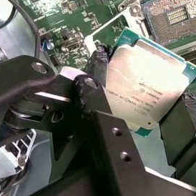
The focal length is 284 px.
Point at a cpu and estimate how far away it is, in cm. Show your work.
Position in the image: (147, 82)
Opposite edges: (107, 65), (175, 103)
Size in pixels = √((175 − 107)² + (103 − 65)²) = 78 px
Physical size ≈ 4.2 cm
Depth = focal length × physical size / size in pixels = 284 × 4.2 / 78 = 15.3 cm
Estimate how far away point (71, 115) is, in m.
0.111
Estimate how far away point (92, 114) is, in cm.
9.3
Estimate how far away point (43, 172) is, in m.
0.328
